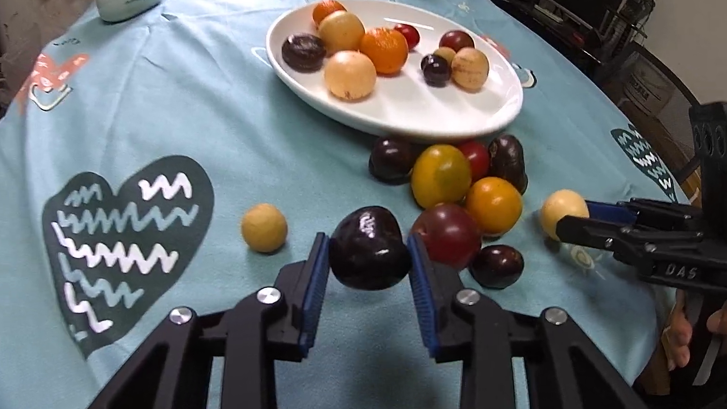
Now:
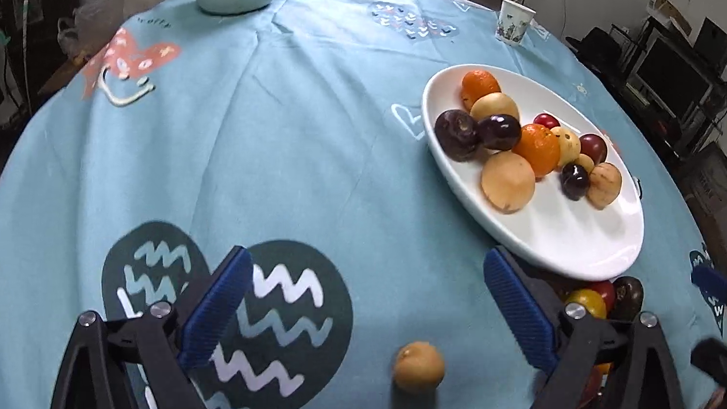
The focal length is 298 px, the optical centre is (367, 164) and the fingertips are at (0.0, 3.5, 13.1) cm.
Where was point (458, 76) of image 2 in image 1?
[310, 11]
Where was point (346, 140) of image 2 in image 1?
[213, 80]
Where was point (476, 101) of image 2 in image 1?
[321, 23]
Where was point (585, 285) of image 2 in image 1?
[441, 142]
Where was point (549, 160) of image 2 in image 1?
[394, 53]
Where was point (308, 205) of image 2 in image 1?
[182, 130]
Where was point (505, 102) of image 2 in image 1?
[346, 17]
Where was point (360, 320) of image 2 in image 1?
[219, 199]
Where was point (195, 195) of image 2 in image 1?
[103, 147]
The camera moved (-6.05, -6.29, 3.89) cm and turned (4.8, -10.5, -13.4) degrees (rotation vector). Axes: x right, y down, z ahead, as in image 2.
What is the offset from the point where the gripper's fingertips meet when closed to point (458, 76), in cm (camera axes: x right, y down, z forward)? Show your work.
In image 1: (310, 11)
Lens distortion: too large to triangulate
Depth ≈ 28.4 cm
Right of the camera ≈ 9.3 cm
Down from the camera ≈ -8.9 cm
Offset = (right, down, depth) - fingertips = (9.3, -8.9, 28.4) - (0.0, 3.5, 13.1) = (9.3, -12.4, 15.3) cm
Would the fingertips close on that exact spot? no
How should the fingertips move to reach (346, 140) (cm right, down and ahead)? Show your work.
In image 1: (213, 80)
Lens distortion: too large to triangulate
Depth ≈ 23.2 cm
Right of the camera = (x - centre x) * depth / focal length = (346 - 367) * 23.2 / 298 = -1.6 cm
Down from the camera = (y - centre y) * depth / focal length = (140 - 164) * 23.2 / 298 = -1.9 cm
Offset = (right, down, depth) - fingertips = (-1.6, -1.9, 23.2) - (0.0, 3.5, 13.1) = (-1.6, -5.4, 10.1) cm
Would the fingertips close on that exact spot? no
